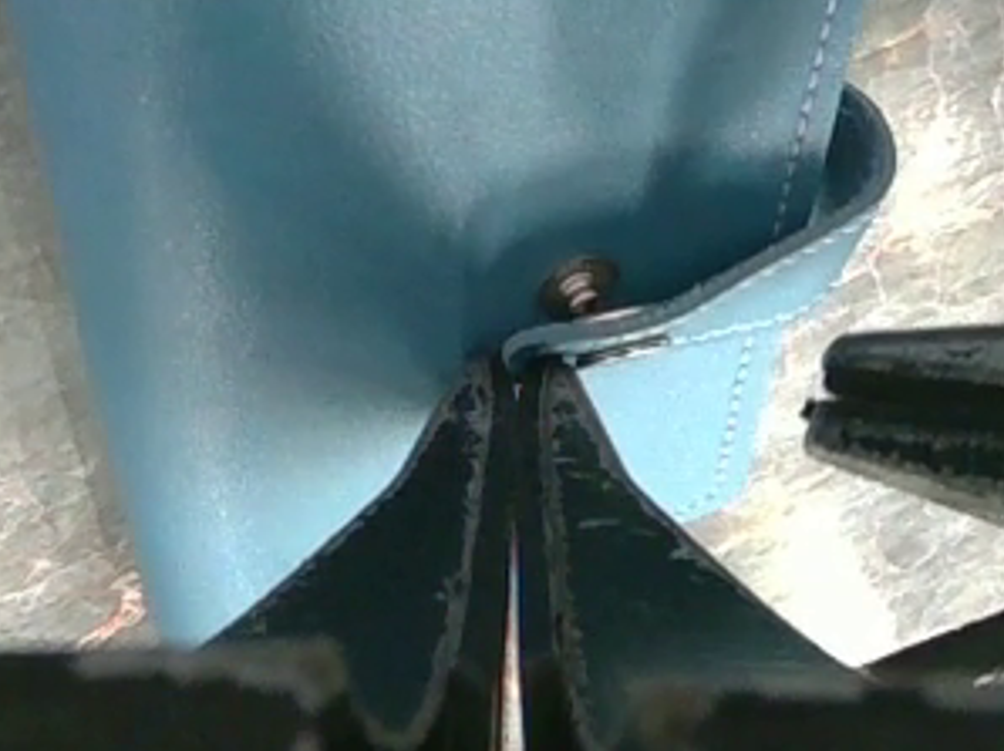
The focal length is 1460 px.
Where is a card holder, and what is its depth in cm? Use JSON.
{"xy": [436, 1], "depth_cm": 10.9}
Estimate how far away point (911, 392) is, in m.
0.125
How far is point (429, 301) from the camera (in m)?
0.132
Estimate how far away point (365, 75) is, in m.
0.111
